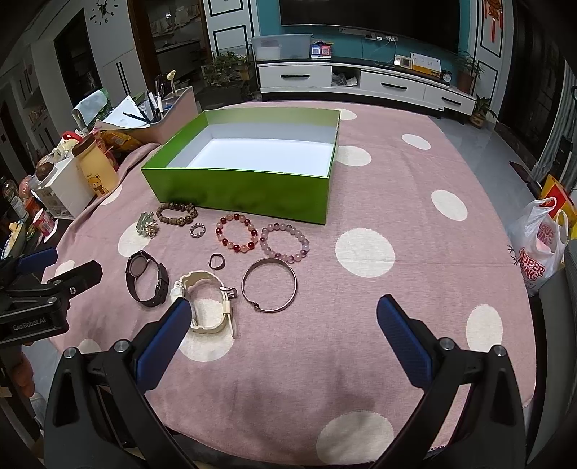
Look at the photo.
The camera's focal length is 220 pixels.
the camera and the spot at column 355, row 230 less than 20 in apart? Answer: yes
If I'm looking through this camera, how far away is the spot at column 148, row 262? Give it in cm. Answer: roughly 25.7 cm
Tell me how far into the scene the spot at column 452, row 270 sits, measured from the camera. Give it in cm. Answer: roughly 21.8 cm
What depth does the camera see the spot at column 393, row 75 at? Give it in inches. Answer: roughly 51.6 in
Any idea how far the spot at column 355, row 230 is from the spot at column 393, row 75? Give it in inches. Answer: roughly 72.6 in
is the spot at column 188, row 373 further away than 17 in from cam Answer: no
